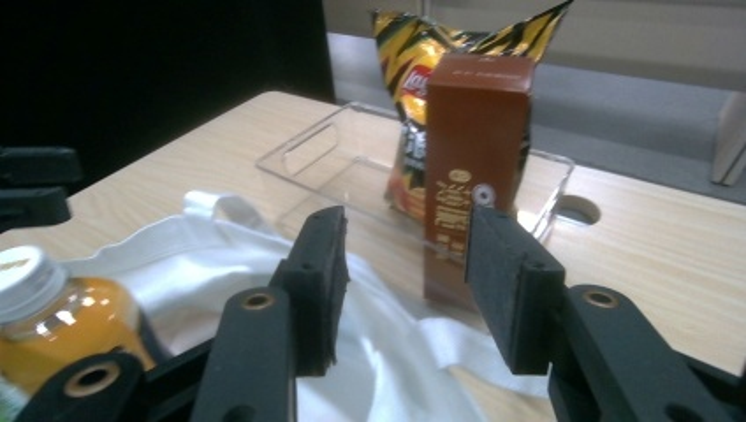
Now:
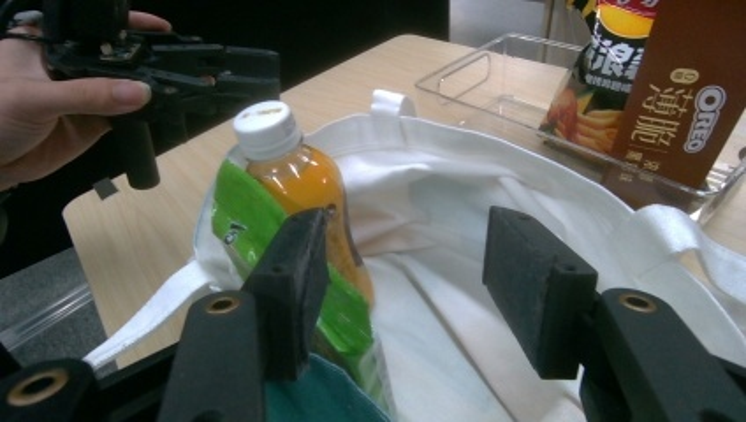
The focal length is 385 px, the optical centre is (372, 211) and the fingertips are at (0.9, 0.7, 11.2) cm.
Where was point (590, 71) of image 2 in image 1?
[405, 153]
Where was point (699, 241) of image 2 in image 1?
[460, 356]
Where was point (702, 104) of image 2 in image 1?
[478, 198]
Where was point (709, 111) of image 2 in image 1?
[485, 204]
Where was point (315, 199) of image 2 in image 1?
[96, 343]
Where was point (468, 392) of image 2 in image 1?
out of view
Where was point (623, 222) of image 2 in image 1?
[411, 329]
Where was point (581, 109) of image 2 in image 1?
[407, 186]
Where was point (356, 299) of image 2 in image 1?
out of view
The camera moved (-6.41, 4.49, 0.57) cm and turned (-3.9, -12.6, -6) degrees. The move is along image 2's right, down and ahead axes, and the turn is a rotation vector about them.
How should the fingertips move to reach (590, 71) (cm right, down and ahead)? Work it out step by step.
Match in image 1: (405, 153)
Lens distortion: small
Without the rotation = (405, 153) rotated by (3.9, 12.6, 6) degrees = (502, 131)
Parallax in x = 502 - 590 = -88 px
Pixels from centre = 502 - 372 = 130 px
Depth = (focal length · move right - pixels from centre · move ahead) / parallax = (385 · (-6.41) - 130 · 0.57) / (-88) = (-2467.85 - 74.1) / (-88) = -2541.95 / (-88) = 28.9 cm
Right of the camera ≈ 16.5 cm
Down from the camera ≈ -10.7 cm
Offset = (right, down, depth) - fingertips = (16.5, -10.7, 28.9) - (0.9, 0.7, 11.2) = (15.6, -11.4, 17.7) cm
If I closed now, would that point be between the fingertips? no
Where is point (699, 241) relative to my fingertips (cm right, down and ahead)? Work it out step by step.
Match in image 1: (460, 356)
Lens distortion: small
Without the rotation = (460, 356) rotated by (3.9, 12.6, 6) degrees = (536, 349)
Parallax in x = 536 - 699 = -163 px
Pixels from centre = 536 - 372 = 164 px
Depth = (focal length · move right - pixels from centre · move ahead) / parallax = (385 · (-6.41) - 164 · 0.57) / (-163) = (-2467.85 - 93.48) / (-163) = -2561.33 / (-163) = 15.7 cm
Right of the camera ≈ 13.5 cm
Down from the camera ≈ 1.2 cm
Offset = (right, down, depth) - fingertips = (13.5, 1.2, 15.7) - (0.9, 0.7, 11.2) = (12.6, 0.5, 4.5) cm
If I closed now, would that point be between the fingertips? no
